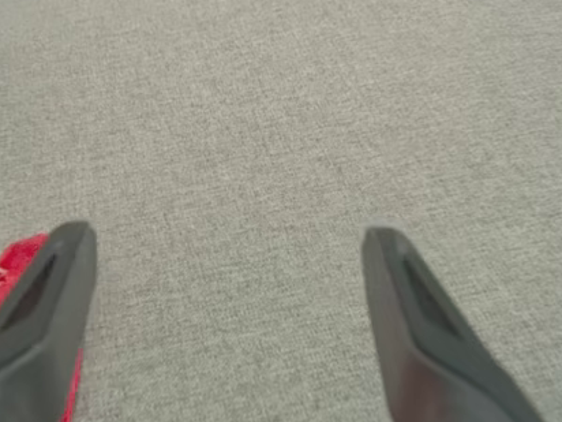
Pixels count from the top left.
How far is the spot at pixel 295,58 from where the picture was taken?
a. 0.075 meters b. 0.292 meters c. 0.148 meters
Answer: b
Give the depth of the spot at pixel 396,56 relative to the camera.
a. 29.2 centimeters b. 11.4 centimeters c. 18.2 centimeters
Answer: a
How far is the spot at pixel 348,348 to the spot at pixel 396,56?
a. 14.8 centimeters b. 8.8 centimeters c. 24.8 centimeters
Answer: a
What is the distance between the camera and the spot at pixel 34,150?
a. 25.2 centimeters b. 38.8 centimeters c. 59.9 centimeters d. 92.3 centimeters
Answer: a
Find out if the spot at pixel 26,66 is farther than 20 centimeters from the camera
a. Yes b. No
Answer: a
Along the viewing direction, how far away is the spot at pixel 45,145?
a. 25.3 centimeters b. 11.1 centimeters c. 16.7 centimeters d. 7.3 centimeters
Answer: a
